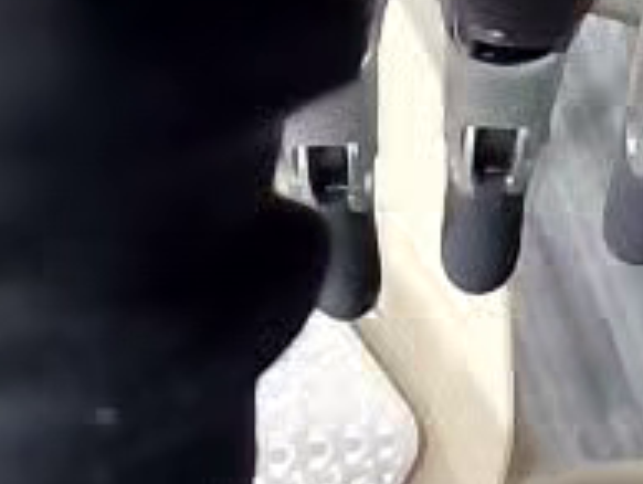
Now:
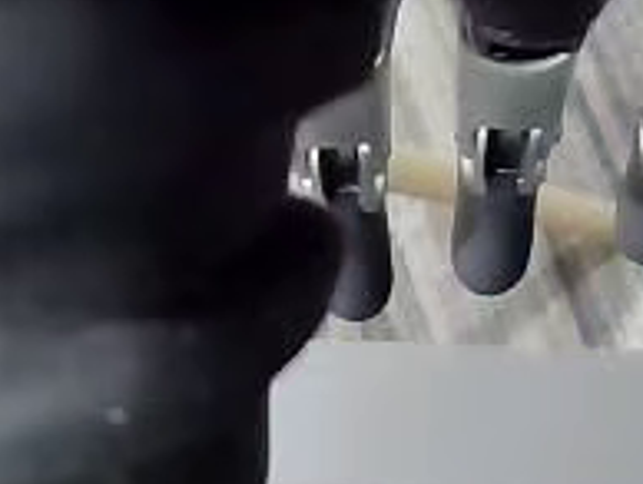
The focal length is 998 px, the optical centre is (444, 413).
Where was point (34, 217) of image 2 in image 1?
on the gripper
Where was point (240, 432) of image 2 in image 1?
on the gripper
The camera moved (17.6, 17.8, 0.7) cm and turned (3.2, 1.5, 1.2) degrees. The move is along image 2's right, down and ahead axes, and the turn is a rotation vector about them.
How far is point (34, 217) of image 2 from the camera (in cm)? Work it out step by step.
Match in image 1: it moves with the camera, so can't triangulate
Depth by eye ≈ 4.6 cm
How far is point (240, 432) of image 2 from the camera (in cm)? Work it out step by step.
Match in image 1: it moves with the camera, so can't triangulate
Depth by eye ≈ 5.8 cm
